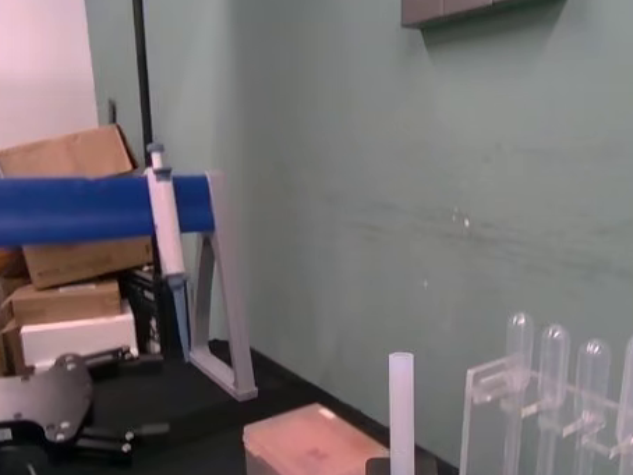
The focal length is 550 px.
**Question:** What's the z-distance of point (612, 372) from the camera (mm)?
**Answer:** About 638 mm

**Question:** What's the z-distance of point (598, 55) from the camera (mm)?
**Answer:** About 624 mm

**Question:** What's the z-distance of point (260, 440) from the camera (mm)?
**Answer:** About 477 mm

